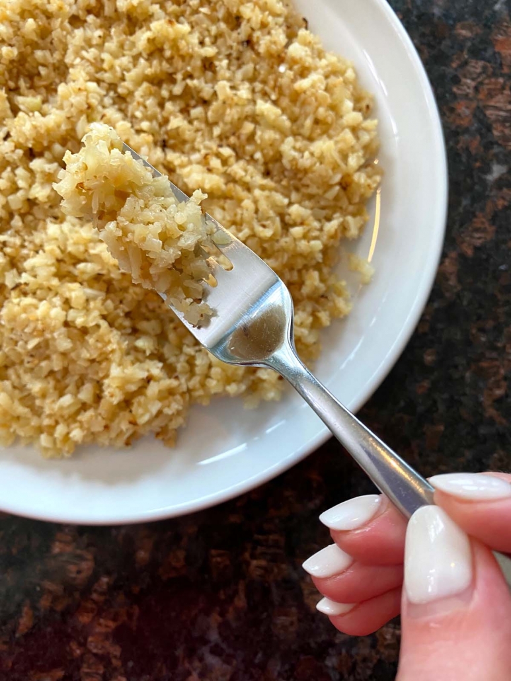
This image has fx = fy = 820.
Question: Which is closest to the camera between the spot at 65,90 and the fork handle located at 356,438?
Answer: The fork handle located at 356,438.

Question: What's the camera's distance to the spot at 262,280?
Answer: 21.4 centimetres.

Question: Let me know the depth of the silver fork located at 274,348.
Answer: 21.0 centimetres.

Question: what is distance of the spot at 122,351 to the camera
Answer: 23.0 centimetres.

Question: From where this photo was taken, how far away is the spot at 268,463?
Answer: 23.3 centimetres.

